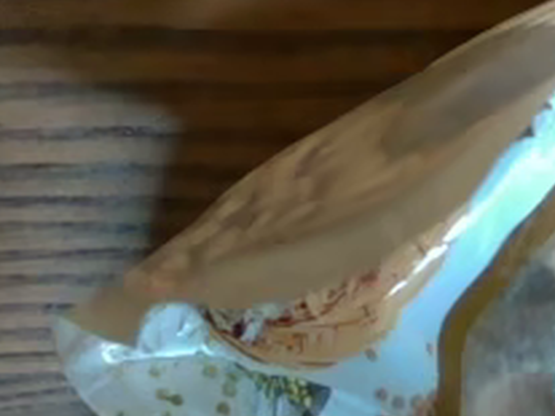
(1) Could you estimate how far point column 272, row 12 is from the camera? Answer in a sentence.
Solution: Point column 272, row 12 lies at roughly 91mm from the camera.
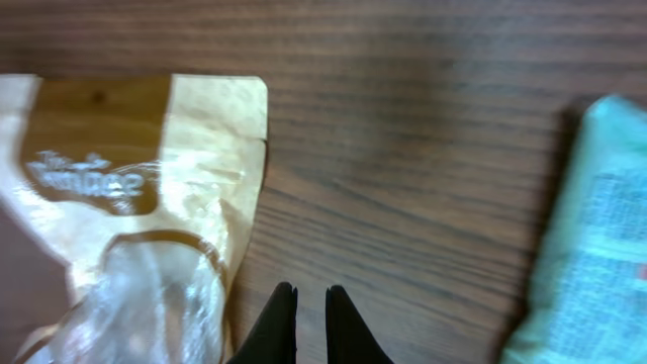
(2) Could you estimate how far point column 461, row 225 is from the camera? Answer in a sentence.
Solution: Point column 461, row 225 lies at roughly 140mm from the camera.
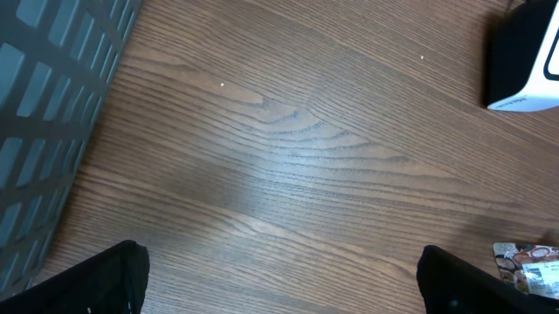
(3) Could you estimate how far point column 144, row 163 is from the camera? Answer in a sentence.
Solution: Point column 144, row 163 lies at roughly 270mm from the camera.
